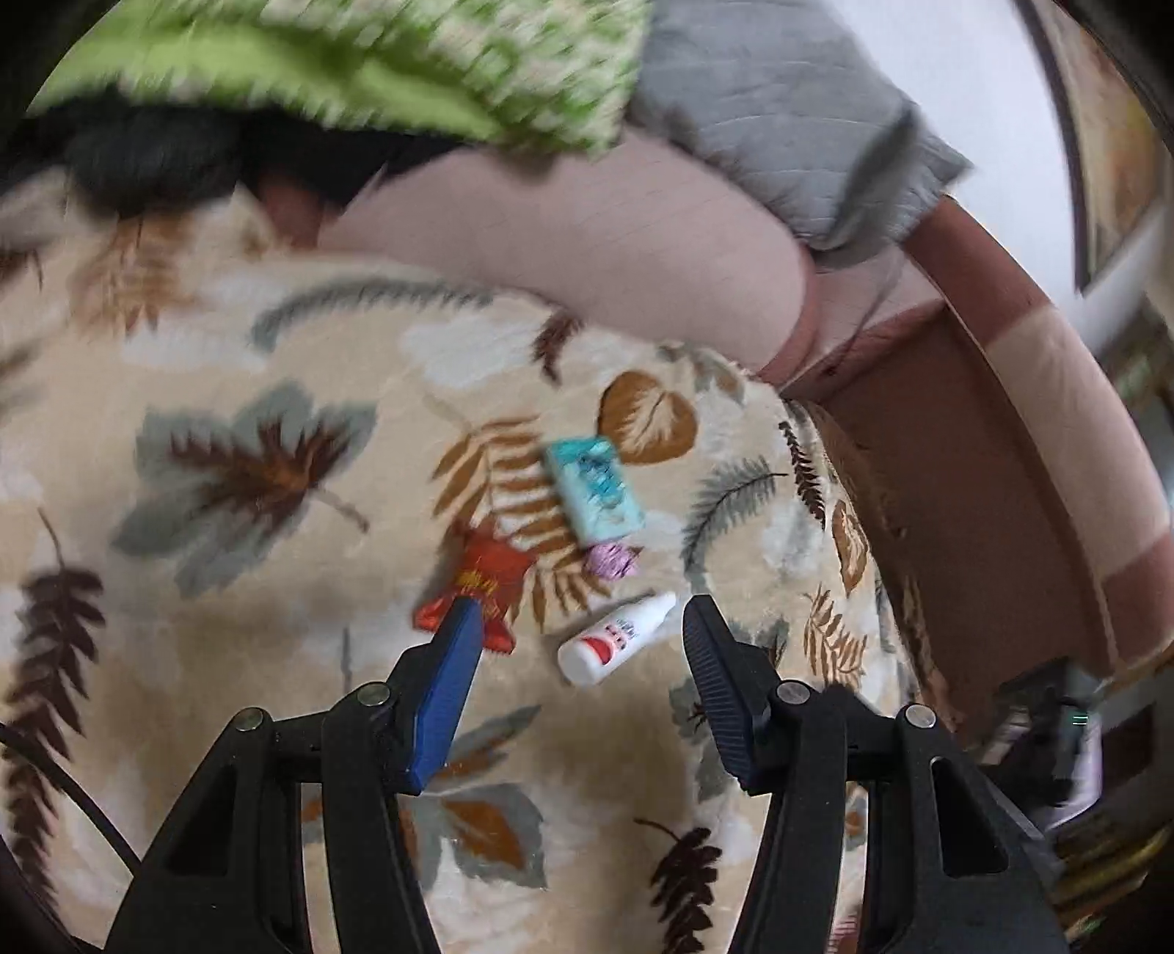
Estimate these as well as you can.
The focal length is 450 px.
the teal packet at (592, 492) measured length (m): 0.081
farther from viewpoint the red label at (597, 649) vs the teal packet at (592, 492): teal packet
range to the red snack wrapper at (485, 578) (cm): 22.9
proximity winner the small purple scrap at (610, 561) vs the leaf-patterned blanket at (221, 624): leaf-patterned blanket
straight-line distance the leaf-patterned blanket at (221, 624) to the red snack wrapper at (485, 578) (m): 0.142
